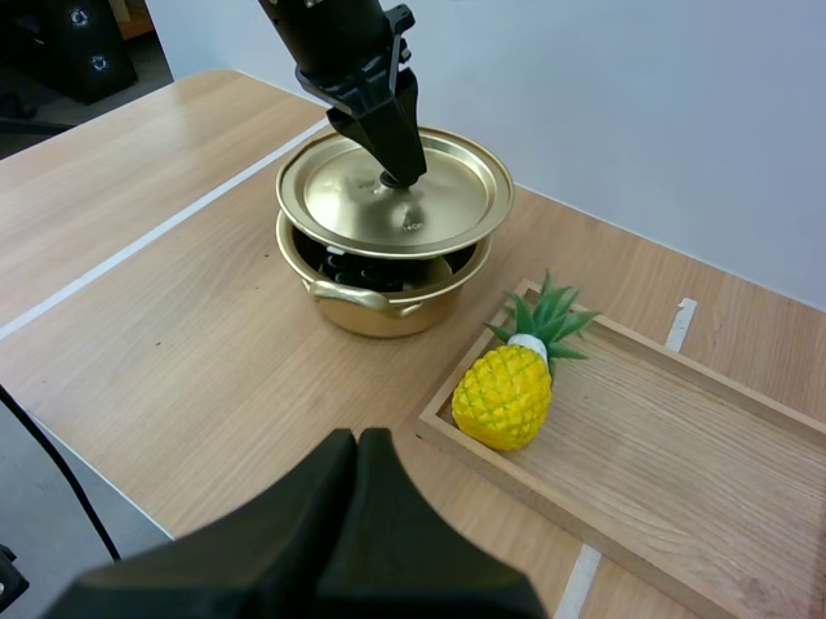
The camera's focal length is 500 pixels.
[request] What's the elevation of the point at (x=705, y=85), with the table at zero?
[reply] approximately 151 mm
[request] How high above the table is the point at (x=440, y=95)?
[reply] approximately 67 mm
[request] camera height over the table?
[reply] approximately 325 mm
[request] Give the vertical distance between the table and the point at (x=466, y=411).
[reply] approximately 52 mm
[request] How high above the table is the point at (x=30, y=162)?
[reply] approximately 0 mm
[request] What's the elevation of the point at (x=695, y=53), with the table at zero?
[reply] approximately 171 mm
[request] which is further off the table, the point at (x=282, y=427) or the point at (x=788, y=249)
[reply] the point at (x=788, y=249)
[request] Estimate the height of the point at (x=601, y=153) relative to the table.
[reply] approximately 68 mm
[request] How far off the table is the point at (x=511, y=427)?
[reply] approximately 57 mm
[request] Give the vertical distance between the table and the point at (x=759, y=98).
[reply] approximately 154 mm
